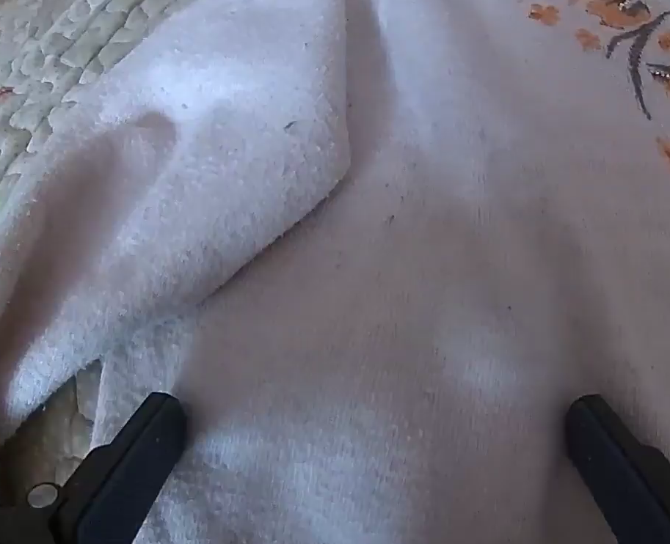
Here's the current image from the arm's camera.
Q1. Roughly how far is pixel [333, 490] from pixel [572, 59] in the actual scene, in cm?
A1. 18.7 centimeters

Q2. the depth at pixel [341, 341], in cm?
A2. 11.7 centimeters

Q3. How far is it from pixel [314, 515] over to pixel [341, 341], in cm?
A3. 4.6 centimeters

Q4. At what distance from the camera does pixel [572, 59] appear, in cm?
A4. 15.9 centimeters

